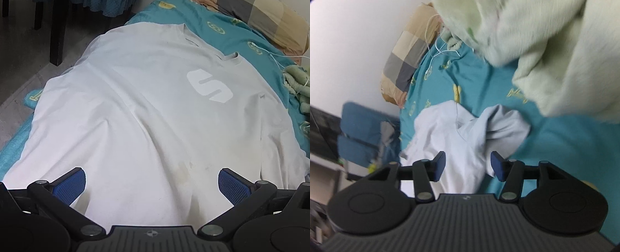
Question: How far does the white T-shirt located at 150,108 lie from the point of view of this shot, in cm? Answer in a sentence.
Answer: The camera sees the white T-shirt located at 150,108 at a depth of 28.9 centimeters.

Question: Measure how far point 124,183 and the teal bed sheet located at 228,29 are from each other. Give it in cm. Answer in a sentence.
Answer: The teal bed sheet located at 228,29 lies at a distance from point 124,183 of about 70.9 centimeters.

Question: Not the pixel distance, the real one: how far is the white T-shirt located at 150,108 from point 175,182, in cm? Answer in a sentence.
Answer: In the real scene, the white T-shirt located at 150,108 and point 175,182 are separated by 11.2 centimeters, point to point.

